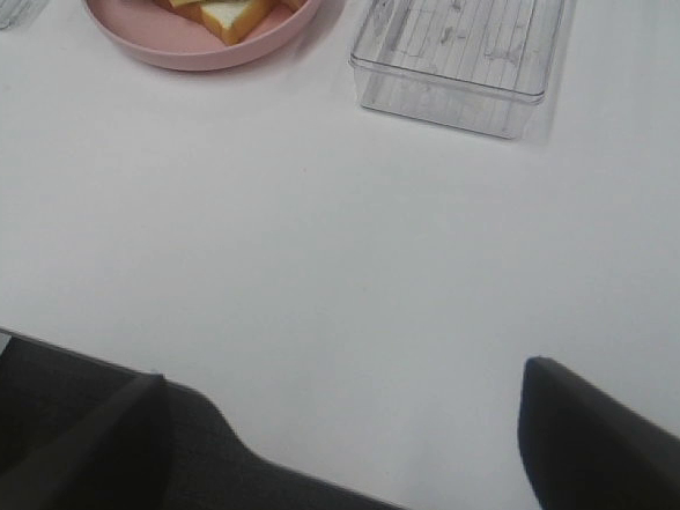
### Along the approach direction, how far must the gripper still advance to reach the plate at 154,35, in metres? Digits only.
0.405

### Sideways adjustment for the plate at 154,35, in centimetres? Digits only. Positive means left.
13.8

